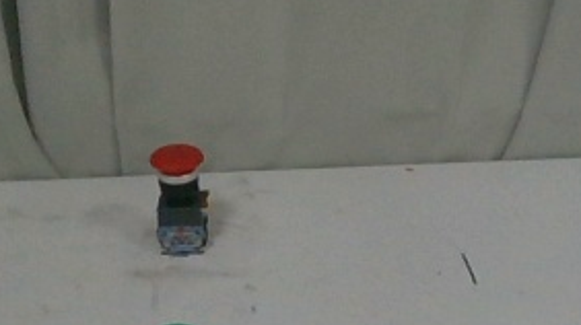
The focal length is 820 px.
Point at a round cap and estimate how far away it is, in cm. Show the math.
Position in the image: (178, 159)
Edges: (151, 161), (202, 161)
Apparent span = 202 - 151 = 51 px
Physical span ≈ 3.6 cm
Distance from the camera = focal length × physical span / apparent span = 820 × 3.6 / 51 = 57.9 cm
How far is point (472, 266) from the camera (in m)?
0.588
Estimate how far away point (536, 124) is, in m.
0.699
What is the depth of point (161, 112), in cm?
67.4
